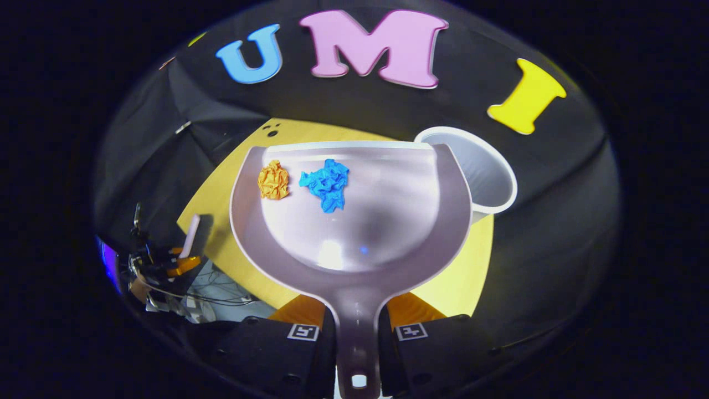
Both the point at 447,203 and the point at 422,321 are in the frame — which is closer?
the point at 422,321

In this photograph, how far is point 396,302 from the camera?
0.314 ft

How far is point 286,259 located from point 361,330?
0.291 ft

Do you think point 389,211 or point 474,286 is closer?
point 389,211

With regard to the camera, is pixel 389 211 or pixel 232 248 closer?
pixel 389 211

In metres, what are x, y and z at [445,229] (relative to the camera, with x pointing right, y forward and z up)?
(0.076, 0.136, -0.025)

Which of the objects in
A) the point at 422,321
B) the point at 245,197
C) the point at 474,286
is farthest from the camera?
the point at 474,286

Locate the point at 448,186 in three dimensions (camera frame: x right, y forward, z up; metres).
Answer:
(0.089, 0.152, 0.019)

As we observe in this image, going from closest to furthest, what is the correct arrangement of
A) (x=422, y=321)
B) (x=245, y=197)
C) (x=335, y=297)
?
(x=422, y=321) → (x=335, y=297) → (x=245, y=197)

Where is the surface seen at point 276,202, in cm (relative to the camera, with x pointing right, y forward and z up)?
(-7.7, 15.9, 0.1)

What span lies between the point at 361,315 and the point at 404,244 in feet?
0.26

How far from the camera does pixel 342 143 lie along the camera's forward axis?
0.545ft

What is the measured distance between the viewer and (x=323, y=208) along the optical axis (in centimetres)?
16.0

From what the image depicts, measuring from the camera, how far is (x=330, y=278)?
128mm

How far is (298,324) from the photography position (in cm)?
6.6

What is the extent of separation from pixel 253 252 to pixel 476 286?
35.2cm

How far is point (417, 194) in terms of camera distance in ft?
0.53

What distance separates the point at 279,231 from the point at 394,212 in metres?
0.11

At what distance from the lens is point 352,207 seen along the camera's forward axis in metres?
0.16

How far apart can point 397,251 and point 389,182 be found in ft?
0.24

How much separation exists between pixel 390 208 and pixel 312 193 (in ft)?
0.24

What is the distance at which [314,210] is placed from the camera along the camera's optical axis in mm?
159

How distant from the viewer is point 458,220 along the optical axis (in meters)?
0.13
